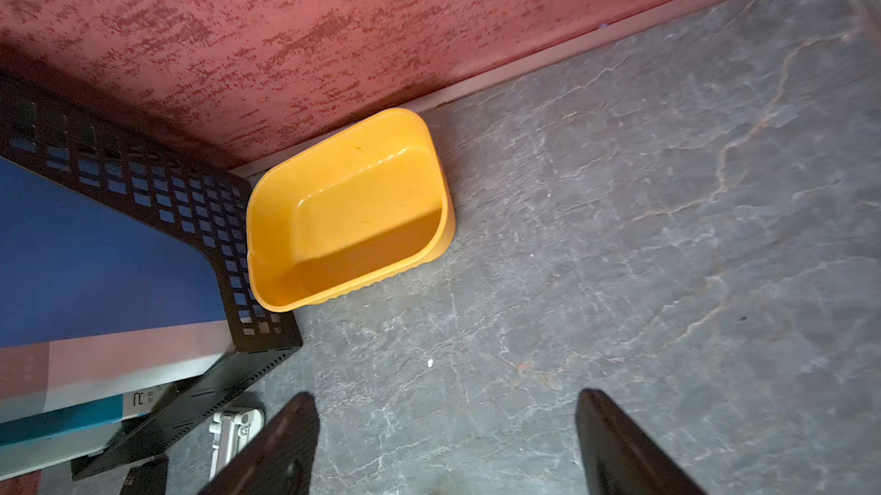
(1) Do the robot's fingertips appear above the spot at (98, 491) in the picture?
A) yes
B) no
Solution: A
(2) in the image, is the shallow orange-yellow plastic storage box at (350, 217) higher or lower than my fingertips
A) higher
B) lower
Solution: A
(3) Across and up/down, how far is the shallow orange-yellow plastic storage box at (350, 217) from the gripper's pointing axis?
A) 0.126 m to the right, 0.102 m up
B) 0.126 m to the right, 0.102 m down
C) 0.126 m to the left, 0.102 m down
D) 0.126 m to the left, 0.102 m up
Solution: C
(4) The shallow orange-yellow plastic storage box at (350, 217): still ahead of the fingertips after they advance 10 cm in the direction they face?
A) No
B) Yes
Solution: B
